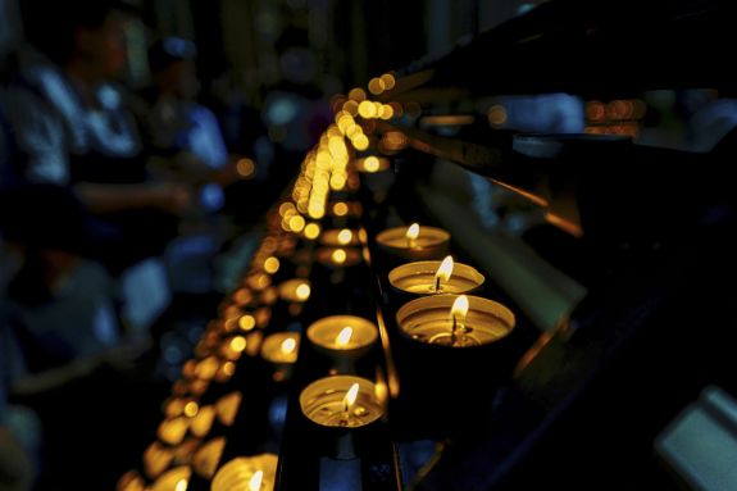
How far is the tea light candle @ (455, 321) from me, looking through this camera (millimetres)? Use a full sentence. The estimated depth of the tea light candle @ (455, 321) from the camera is 191 millimetres.
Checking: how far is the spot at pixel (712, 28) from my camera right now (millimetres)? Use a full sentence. The camera depth at the spot at pixel (712, 28) is 130 millimetres.
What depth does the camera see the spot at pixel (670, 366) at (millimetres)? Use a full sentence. Looking through the camera, the spot at pixel (670, 366) is about 107 millimetres away.
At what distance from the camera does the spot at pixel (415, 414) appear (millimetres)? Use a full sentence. The estimated depth of the spot at pixel (415, 414) from the camera is 153 millimetres.
